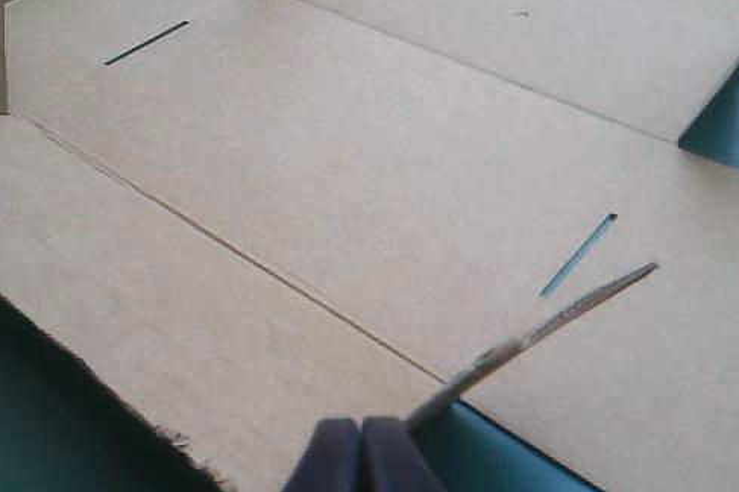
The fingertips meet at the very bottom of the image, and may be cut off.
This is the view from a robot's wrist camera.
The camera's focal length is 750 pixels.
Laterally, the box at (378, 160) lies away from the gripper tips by 1 cm to the right.
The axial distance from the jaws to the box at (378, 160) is 27 cm.
